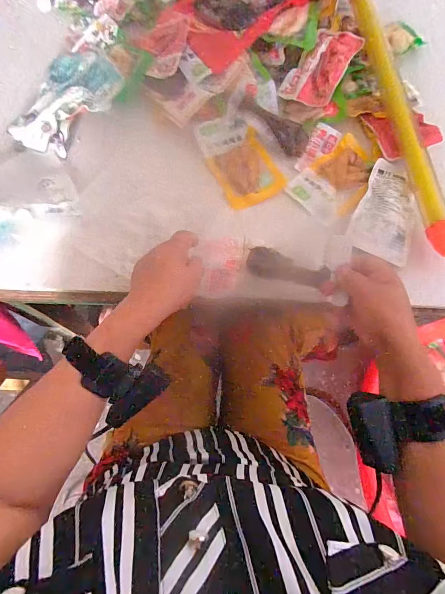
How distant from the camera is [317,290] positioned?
1.222 feet

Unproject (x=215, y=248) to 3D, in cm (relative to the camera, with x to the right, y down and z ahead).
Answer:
(-0.8, -6.0, 41.2)

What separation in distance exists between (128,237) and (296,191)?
23.1 cm

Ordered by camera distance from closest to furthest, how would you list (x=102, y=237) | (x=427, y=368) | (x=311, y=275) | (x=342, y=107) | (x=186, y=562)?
(x=186, y=562)
(x=427, y=368)
(x=311, y=275)
(x=102, y=237)
(x=342, y=107)

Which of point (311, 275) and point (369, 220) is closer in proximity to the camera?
point (311, 275)

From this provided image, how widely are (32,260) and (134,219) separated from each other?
0.13 meters

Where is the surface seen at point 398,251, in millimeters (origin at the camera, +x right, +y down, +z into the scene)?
(223, -58, 421)

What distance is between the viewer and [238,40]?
46.3 cm

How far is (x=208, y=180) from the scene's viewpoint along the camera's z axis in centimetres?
44.6

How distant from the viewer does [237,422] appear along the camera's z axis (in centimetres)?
44.6

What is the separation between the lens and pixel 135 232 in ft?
1.39

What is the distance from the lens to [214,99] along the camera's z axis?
1.521 feet

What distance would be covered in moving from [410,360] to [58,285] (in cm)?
38.9

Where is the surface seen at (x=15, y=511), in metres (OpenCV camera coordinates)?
(-0.151, 0.156, 0.242)

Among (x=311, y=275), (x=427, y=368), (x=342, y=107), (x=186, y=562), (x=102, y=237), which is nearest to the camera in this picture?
(x=186, y=562)

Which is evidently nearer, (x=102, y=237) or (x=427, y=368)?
(x=427, y=368)

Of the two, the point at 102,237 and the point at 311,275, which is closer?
the point at 311,275

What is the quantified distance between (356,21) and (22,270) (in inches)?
24.13

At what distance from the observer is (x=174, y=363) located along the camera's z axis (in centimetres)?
46.4

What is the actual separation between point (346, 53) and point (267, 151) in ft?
0.61

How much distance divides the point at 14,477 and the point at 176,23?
56.6 centimetres

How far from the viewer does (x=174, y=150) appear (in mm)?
459

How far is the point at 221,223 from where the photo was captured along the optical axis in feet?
1.39
